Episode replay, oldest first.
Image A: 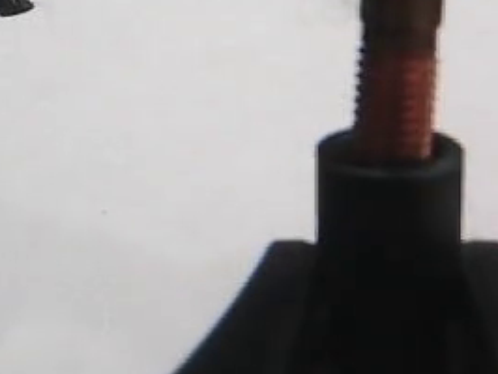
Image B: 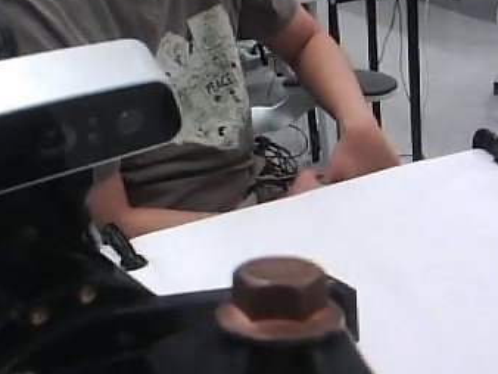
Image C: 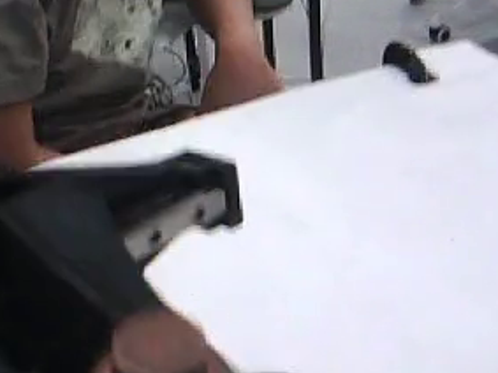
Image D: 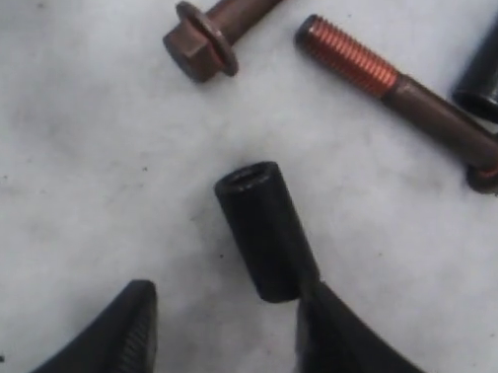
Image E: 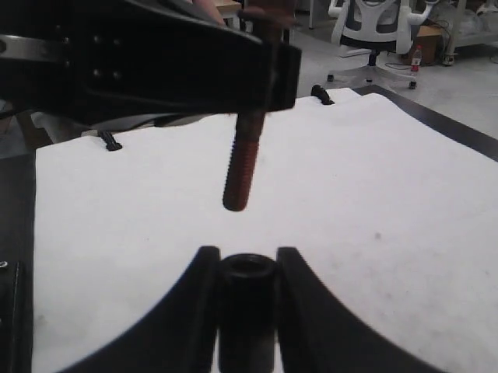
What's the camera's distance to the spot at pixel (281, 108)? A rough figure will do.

13 centimetres

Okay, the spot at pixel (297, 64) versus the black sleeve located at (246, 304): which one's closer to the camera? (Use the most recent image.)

The black sleeve located at (246, 304)

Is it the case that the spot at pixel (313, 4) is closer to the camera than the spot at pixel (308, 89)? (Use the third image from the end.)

No

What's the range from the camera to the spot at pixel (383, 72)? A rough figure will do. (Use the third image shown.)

80 centimetres

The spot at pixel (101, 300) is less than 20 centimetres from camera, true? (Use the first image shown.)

No

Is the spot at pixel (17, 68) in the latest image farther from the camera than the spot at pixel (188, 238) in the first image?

No

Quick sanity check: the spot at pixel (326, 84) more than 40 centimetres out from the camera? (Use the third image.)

Yes

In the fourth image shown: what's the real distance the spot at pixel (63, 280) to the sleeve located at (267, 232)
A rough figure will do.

6 centimetres

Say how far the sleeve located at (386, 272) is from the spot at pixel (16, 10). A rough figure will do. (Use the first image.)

55 centimetres

